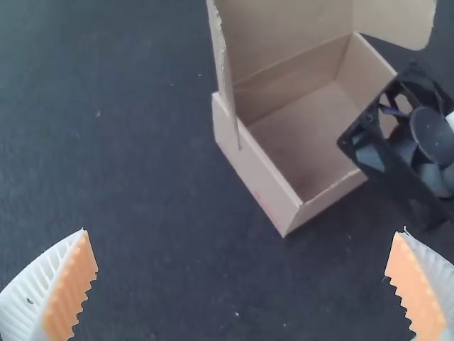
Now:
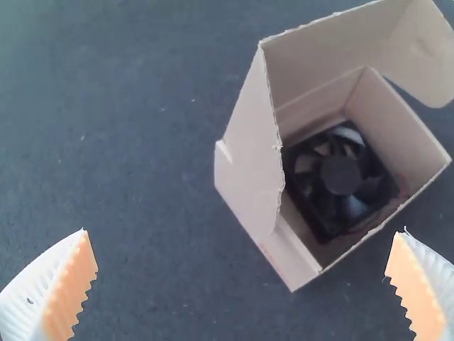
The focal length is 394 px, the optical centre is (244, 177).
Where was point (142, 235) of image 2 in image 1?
[155, 195]
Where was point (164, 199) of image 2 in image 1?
[175, 162]
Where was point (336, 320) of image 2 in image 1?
[337, 269]
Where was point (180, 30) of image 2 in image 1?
[185, 14]
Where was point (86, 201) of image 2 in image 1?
[104, 168]
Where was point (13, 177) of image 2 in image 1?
[35, 152]
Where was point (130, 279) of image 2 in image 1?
[145, 235]
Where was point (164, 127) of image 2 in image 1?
[174, 99]
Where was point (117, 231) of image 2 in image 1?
[133, 193]
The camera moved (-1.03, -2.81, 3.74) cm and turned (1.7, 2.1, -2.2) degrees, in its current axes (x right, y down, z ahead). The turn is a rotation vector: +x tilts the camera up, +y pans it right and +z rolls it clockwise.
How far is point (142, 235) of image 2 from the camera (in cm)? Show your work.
In image 1: (155, 195)
Lens distortion: too large to triangulate
Depth ≈ 35.0 cm
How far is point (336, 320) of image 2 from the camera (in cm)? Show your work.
In image 1: (337, 269)
Lens distortion: too large to triangulate
Depth ≈ 33.3 cm
